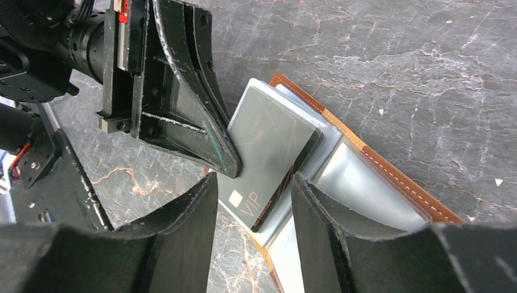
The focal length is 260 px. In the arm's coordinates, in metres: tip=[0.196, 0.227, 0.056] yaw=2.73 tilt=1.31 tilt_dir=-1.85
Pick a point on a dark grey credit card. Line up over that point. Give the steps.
Dark grey credit card: pixel (275, 138)
Where the gripper would land: (270, 185)
Error right in the image: about 0.010 m
Error up in the image: about 0.024 m
Image right, in the arm's axes = (cos(yaw), sin(yaw)) = (cos(2.73), sin(2.73)) = (-0.916, 0.400)
Image up, in the arm's axes = (-sin(yaw), cos(yaw)) = (-0.400, -0.916)
Move = error right * image right + error up * image up = 0.010 * (-0.916, 0.400) + 0.024 * (-0.400, -0.916) = (-0.019, -0.018) m
New position = tip + move = (0.196, 0.227) + (-0.019, -0.018) = (0.177, 0.209) m
Distance to move = sqrt((-0.019)^2 + (-0.018)^2) = 0.026 m
Lined up to begin with (within 0.02 m)? 0.026 >= 0.02, so no
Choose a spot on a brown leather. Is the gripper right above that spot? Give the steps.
Brown leather: pixel (442, 215)
Where the gripper would land: (270, 185)
Error right in the image: about 0.091 m
Error up in the image: about -0.021 m
Image right, in the arm's axes = (cos(yaw), sin(yaw)) = (cos(2.73), sin(2.73)) = (-0.916, 0.400)
Image up, in the arm's axes = (-sin(yaw), cos(yaw)) = (-0.400, -0.916)
Move = error right * image right + error up * image up = 0.091 * (-0.916, 0.400) + (-0.021) * (-0.400, -0.916) = (-0.075, 0.056) m
New position = tip + move = (0.196, 0.227) + (-0.075, 0.056) = (0.121, 0.283) m
Distance to move = sqrt((-0.075)^2 + 0.056^2) = 0.094 m
Lined up (within 0.02 m)? 0.094 >= 0.02, so no
